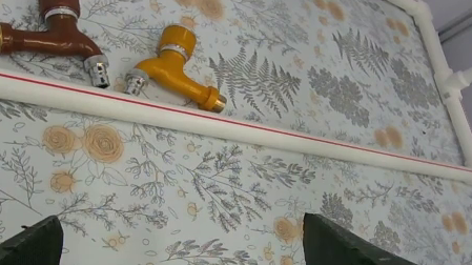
Query: If you cropped inward from the left edge of this photo, which would be cut off first, the dark reddish-brown faucet seen at (62,39) or the orange-yellow faucet seen at (163,69)?
Result: the dark reddish-brown faucet
Query: If crop_x is updated from the dark reddish-brown faucet seen at (62,39)'s center x to the orange-yellow faucet seen at (163,69)'s center x, does the crop move toward the left or right?
Result: right
